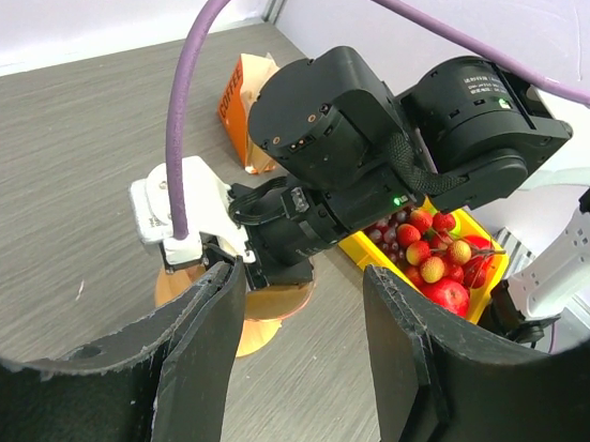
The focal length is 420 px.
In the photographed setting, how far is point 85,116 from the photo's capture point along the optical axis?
2.004ft

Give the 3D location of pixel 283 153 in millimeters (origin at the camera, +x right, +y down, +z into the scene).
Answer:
(-6, -34, 214)

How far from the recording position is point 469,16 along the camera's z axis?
2.406ft

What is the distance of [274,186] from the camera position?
299 mm

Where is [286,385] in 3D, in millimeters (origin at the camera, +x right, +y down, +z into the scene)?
(-10, 199, 509)

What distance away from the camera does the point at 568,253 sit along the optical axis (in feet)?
1.491

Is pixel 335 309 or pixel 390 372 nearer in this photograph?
pixel 390 372

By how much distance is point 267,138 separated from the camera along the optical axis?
0.716 feet

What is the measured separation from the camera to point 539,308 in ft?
1.737

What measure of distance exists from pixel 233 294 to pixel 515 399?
98 mm

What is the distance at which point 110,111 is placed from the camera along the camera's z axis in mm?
634

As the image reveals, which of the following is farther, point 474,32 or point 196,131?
point 474,32

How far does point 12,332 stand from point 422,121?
436 mm

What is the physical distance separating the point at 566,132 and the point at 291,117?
0.517 feet

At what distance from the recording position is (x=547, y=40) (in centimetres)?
67.8

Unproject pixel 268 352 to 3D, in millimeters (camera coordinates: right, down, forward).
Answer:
(-33, 163, 524)

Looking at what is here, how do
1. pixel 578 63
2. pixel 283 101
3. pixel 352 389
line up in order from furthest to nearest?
pixel 578 63
pixel 352 389
pixel 283 101

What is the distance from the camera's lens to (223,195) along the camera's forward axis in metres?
0.277

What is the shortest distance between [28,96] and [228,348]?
616 millimetres

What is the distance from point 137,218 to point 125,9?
0.594 meters

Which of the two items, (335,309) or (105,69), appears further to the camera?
(105,69)

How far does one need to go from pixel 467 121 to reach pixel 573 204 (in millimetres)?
715

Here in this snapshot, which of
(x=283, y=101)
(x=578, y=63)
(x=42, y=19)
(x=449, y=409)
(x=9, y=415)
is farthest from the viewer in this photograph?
(x=578, y=63)
